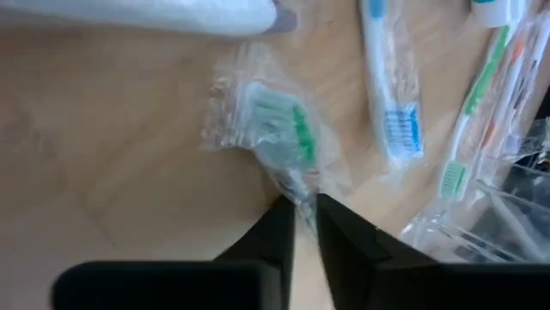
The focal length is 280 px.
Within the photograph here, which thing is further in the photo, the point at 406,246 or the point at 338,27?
the point at 338,27

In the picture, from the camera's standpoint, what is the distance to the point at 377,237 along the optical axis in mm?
69

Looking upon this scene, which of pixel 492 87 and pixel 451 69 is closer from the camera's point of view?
pixel 451 69

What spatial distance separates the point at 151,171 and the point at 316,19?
67mm

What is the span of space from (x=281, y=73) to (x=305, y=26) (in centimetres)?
1.6

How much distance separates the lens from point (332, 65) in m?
0.100

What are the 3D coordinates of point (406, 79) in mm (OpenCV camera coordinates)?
(63, -38, 134)

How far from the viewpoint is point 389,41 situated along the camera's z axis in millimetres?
116

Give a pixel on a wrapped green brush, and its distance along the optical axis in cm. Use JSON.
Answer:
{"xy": [279, 137], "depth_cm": 9.3}

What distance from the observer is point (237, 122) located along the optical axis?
81mm

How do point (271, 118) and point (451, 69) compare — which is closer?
point (271, 118)

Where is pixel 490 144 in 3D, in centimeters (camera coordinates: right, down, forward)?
(21.6, -1.4, 27.8)

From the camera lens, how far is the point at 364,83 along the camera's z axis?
0.117m

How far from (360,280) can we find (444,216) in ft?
0.825

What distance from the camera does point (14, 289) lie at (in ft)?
0.197

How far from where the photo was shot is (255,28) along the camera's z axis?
73mm

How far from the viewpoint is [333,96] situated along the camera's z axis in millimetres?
106

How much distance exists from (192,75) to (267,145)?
33mm
